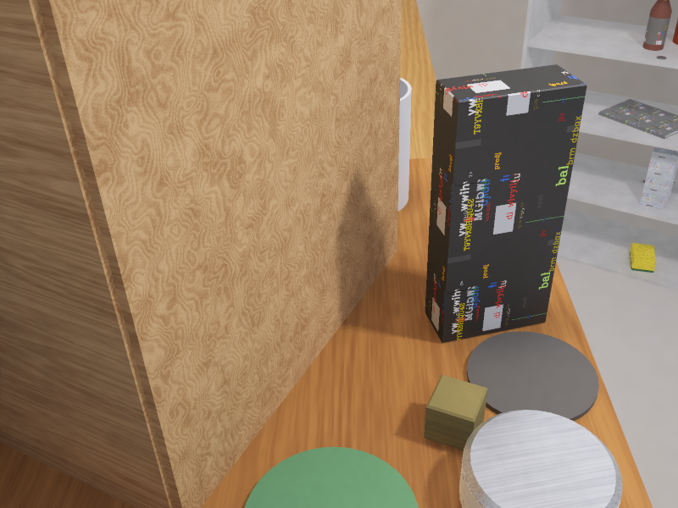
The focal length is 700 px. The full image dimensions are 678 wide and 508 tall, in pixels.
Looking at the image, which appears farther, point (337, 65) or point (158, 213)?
point (337, 65)

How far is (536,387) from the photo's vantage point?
18.60 inches

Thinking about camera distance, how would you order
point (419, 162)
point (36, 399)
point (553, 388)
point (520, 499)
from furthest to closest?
point (419, 162) → point (553, 388) → point (36, 399) → point (520, 499)

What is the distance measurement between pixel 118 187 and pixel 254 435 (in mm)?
222

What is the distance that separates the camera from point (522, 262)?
1.611ft

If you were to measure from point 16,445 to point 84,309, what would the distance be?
181mm

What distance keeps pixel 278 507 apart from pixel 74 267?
18.8 centimetres

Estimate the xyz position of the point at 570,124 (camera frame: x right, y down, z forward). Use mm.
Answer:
(144, -80, 437)

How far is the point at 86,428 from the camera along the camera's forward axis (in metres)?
0.384

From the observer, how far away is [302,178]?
42.4 cm

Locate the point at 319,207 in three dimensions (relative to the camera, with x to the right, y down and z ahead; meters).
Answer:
(-0.012, -0.030, 0.455)

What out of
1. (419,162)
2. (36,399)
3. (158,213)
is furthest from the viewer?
(419,162)

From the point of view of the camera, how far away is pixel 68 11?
241 millimetres

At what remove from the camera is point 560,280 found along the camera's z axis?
1.884 feet

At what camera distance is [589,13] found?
243.2 centimetres

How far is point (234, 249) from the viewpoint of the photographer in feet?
1.226

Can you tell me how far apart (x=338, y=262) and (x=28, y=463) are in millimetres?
240

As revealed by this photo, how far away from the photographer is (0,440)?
1.486 feet

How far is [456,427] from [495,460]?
4.3cm

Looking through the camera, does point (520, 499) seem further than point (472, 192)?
No

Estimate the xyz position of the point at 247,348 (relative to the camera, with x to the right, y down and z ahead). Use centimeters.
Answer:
(-5.4, 5.5, 41.2)

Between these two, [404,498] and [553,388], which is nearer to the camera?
[404,498]

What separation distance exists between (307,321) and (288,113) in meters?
0.153
